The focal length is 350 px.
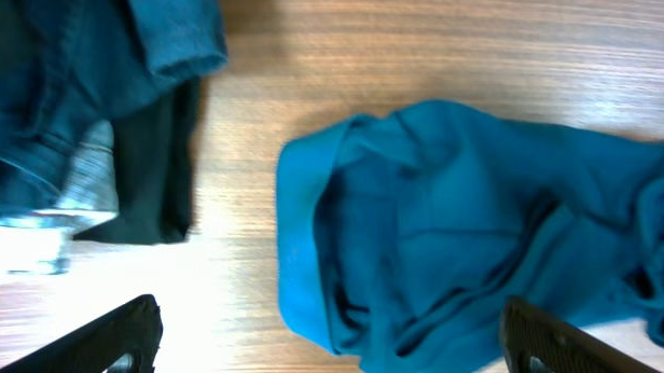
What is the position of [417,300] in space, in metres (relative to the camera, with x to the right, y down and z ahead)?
(0.061, 0.081, 0.249)

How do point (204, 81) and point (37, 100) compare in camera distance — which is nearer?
point (37, 100)

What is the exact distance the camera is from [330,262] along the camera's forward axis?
9.93 inches

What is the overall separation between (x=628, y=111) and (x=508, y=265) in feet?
0.523

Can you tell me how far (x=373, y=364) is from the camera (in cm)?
26.0

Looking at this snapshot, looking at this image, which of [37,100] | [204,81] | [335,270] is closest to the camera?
[37,100]

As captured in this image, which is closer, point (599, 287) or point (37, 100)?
point (37, 100)

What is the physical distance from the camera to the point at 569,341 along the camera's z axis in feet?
0.224

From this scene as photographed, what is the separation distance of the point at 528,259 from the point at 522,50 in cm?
15.0

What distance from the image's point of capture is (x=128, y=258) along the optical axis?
260mm

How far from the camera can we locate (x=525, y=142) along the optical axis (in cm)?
23.9

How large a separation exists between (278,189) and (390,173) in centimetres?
7.7

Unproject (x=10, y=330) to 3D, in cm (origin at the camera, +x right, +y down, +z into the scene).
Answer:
(-24.5, 10.9, 26.3)

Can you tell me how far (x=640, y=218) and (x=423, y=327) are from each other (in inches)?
7.19

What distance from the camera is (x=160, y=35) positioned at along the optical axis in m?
0.162

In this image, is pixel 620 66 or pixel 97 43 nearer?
pixel 97 43

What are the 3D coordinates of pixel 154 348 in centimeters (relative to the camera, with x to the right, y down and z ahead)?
(-4.8, 4.4, 9.3)

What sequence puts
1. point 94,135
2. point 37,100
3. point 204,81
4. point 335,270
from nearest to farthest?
point 37,100 < point 94,135 < point 204,81 < point 335,270

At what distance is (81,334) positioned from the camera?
0.226 feet

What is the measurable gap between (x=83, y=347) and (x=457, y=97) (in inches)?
9.95

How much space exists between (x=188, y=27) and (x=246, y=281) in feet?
0.614

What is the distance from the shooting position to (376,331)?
0.252 metres

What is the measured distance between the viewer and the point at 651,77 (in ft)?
0.872
